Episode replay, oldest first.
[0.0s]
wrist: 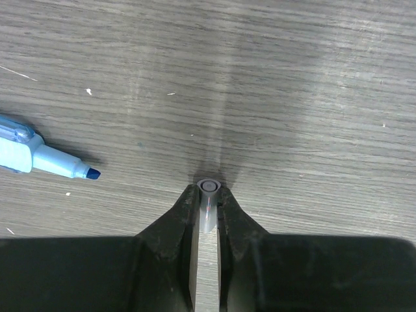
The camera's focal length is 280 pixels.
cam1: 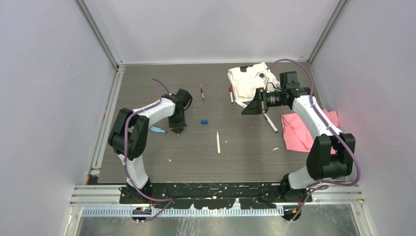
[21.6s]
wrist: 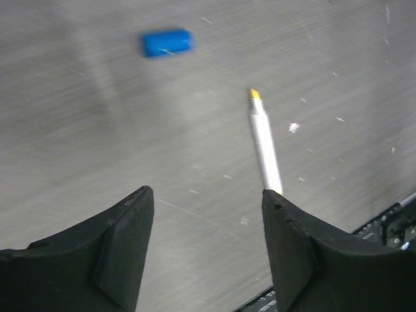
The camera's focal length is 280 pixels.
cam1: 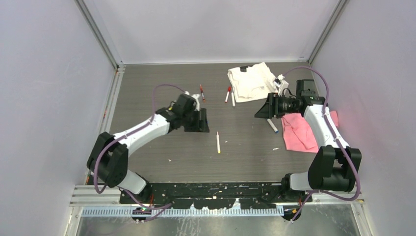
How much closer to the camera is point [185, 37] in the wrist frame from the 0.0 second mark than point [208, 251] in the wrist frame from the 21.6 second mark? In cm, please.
17.2
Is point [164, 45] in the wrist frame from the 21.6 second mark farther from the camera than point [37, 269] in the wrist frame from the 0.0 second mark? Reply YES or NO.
YES
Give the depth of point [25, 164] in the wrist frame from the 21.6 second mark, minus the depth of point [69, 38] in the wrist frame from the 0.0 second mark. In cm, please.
7.3
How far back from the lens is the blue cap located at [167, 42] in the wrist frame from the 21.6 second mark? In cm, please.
18.3
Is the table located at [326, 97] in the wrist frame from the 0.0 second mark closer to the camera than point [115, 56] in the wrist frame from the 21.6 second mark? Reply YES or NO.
YES
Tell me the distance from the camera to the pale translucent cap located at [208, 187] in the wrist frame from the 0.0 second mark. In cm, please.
14.3
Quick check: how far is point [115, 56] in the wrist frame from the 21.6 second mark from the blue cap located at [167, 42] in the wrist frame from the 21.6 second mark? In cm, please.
3.6
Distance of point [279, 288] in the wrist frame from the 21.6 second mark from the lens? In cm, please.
10.5
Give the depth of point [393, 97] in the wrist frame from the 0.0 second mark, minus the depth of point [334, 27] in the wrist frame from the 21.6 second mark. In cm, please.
-14.6
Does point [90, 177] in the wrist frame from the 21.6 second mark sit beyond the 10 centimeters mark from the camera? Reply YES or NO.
YES
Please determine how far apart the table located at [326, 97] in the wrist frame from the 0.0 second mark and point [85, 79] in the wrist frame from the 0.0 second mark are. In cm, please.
10.1
